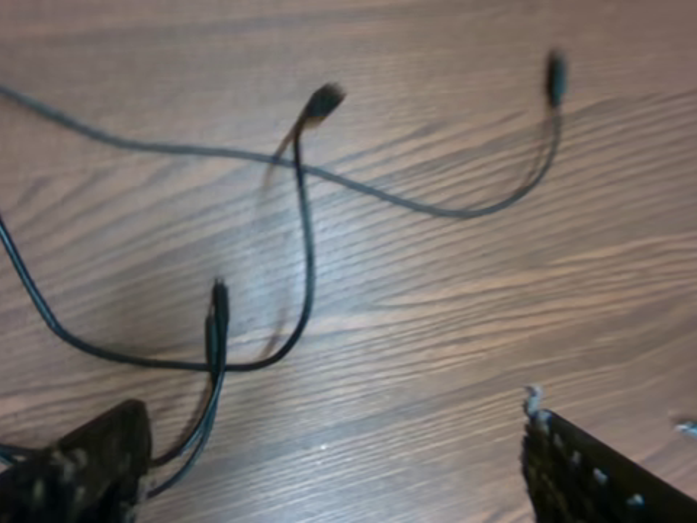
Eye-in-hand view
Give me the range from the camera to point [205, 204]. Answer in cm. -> That's 30.5 cm.
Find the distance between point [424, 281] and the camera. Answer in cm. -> 33.8 cm or so.
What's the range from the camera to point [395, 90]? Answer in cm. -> 34.5 cm, roughly.
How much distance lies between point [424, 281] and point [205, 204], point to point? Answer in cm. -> Estimated: 15.9 cm.
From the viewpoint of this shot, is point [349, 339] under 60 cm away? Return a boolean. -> true
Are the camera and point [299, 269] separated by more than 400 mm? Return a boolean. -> false
